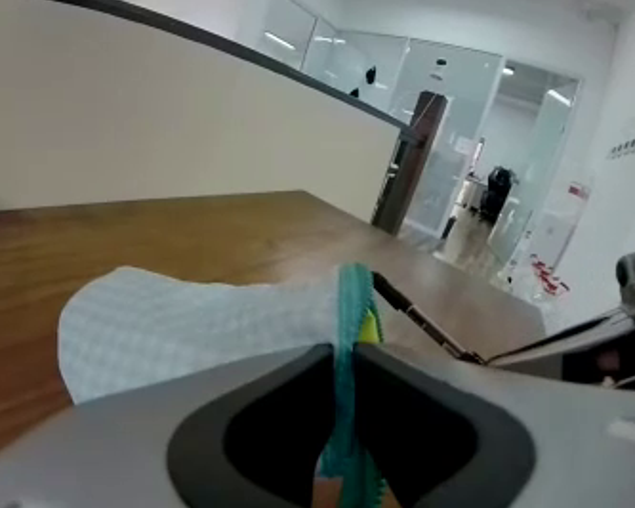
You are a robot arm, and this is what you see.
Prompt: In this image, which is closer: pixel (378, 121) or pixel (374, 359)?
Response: pixel (374, 359)

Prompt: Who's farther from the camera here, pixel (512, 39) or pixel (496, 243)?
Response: pixel (496, 243)

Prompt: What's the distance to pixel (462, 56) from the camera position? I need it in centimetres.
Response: 262.6

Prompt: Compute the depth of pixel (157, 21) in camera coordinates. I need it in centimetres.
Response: 29.6

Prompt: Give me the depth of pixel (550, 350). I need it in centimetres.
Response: 13.6

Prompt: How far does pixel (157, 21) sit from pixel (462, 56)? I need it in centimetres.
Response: 361.6

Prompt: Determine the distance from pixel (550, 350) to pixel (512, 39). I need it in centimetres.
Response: 369.6

